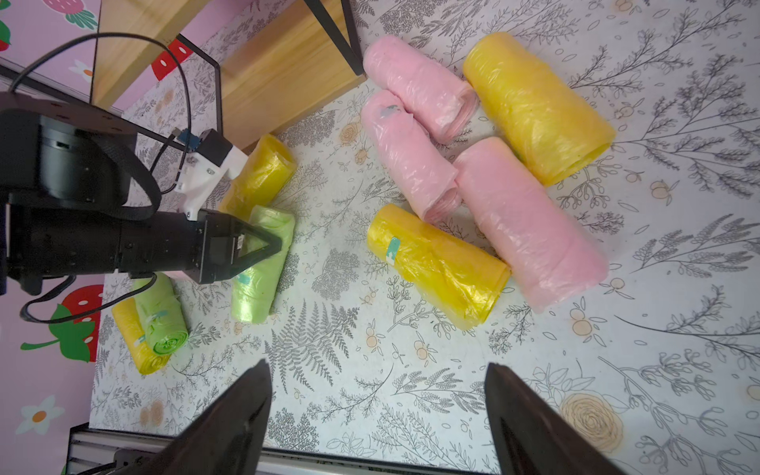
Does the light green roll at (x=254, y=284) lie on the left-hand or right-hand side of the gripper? I'd say left.
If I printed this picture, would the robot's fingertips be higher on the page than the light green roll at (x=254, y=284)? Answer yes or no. No.
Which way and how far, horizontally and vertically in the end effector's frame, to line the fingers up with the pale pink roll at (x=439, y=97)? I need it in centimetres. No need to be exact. Move the gripper 6 centimeters to the right and 8 centimeters up.
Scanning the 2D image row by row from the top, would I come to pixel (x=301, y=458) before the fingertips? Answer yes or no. No.
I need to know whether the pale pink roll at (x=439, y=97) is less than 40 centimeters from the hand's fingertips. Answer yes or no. yes
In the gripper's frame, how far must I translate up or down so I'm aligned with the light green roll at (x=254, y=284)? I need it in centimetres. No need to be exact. Move 12 centimeters down.
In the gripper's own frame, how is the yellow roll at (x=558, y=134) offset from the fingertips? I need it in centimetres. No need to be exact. The fingertips will meet the yellow roll at (x=558, y=134) after a gripper-frame move of 14 centimeters to the right, 6 centimeters up and 16 centimeters forward.
